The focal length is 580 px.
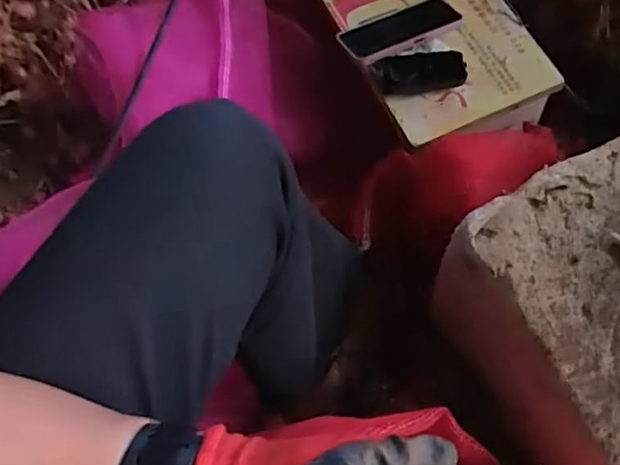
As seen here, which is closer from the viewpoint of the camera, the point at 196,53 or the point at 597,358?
the point at 597,358

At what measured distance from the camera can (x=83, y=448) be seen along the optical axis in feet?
1.089

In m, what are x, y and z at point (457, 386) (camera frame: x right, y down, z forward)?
(0.184, 0.190, 0.695)

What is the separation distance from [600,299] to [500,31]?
0.484 metres

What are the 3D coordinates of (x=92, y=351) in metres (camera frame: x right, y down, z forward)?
(-0.139, 0.078, 0.404)

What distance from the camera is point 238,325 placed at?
16.36 inches

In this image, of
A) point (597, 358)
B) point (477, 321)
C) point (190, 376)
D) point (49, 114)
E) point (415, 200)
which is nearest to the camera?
point (190, 376)

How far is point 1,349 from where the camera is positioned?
399 mm

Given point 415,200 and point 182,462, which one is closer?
point 182,462

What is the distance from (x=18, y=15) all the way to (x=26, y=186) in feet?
0.828

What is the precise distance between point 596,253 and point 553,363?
11.4cm

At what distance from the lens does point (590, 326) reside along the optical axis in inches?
19.19

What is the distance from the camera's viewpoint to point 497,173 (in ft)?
2.121

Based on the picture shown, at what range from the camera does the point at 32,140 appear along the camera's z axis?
96.9 cm

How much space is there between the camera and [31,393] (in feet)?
1.155

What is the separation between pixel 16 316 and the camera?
0.398 m

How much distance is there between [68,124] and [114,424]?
0.721 meters

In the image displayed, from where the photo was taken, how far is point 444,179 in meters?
0.691

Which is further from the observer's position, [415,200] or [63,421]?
[415,200]

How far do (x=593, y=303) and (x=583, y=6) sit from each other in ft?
1.840

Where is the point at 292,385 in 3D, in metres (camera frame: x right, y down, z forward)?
(-0.014, 0.151, 0.580)

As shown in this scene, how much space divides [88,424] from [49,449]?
2.2 cm

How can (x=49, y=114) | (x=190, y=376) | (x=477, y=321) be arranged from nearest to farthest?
(x=190, y=376)
(x=477, y=321)
(x=49, y=114)
